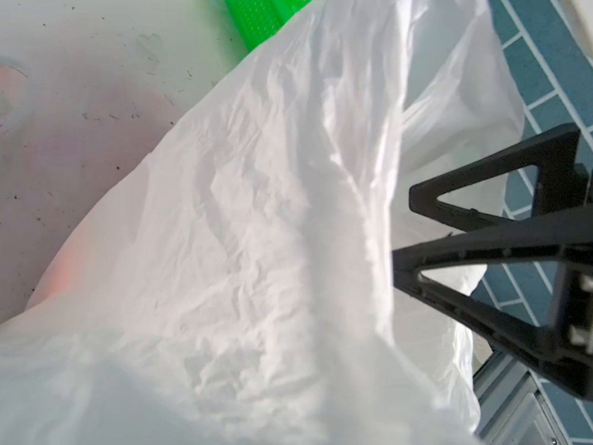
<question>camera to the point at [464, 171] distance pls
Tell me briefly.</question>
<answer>About 193 millimetres.</answer>
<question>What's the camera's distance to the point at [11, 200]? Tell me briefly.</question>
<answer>Roughly 294 millimetres.</answer>
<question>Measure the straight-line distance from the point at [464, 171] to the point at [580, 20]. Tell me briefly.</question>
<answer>roughly 62 millimetres</answer>
